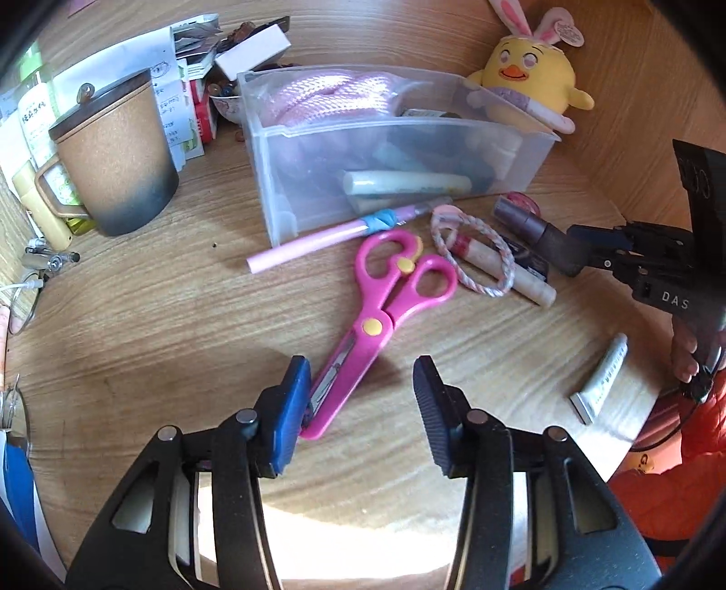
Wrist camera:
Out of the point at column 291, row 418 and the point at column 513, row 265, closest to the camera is the point at column 291, row 418.
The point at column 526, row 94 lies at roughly 25.4 cm from the camera.
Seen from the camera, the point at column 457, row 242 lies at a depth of 16.8 cm.
